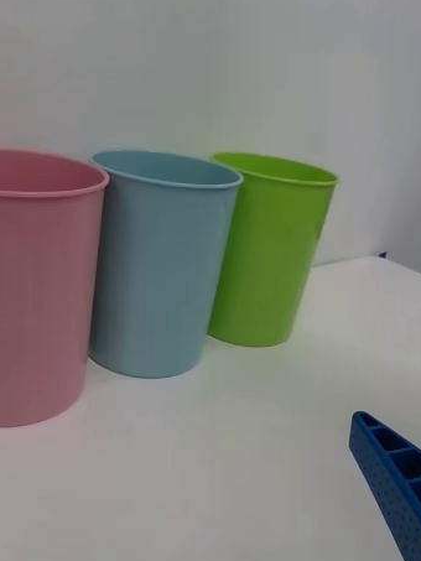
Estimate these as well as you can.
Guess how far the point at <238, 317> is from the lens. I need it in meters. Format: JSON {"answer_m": 0.63}
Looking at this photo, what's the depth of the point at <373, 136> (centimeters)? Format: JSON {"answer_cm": 91}
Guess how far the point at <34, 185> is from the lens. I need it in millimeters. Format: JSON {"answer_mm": 485}
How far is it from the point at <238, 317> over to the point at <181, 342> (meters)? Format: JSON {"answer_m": 0.12}
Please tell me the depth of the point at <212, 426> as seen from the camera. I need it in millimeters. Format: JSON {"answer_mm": 493}
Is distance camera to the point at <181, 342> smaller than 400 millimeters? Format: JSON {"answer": false}
